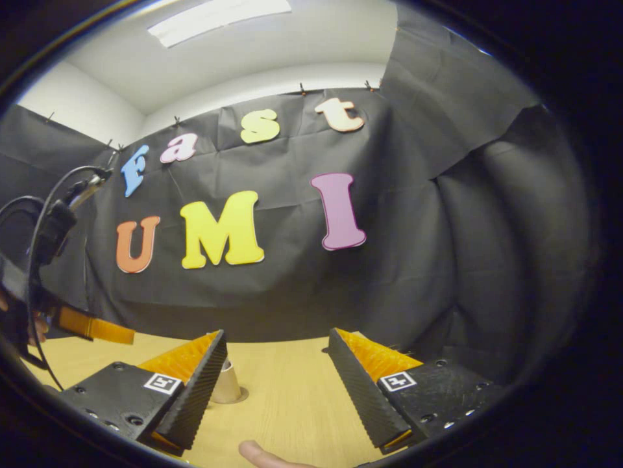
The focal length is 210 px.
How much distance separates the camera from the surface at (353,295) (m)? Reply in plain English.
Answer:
The range from the camera to the surface at (353,295) is 0.686m.
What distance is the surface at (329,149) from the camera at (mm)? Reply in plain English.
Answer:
The depth of the surface at (329,149) is 814mm.
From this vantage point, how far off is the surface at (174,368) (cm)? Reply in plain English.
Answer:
The estimated depth of the surface at (174,368) from the camera is 7.1cm.
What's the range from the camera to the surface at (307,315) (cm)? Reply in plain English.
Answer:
The distance from the camera to the surface at (307,315) is 68.3cm.
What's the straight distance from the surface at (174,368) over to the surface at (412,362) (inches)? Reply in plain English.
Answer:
From the surface at (174,368) to the surface at (412,362) it is 5.2in.
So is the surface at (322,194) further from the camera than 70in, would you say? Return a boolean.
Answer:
false
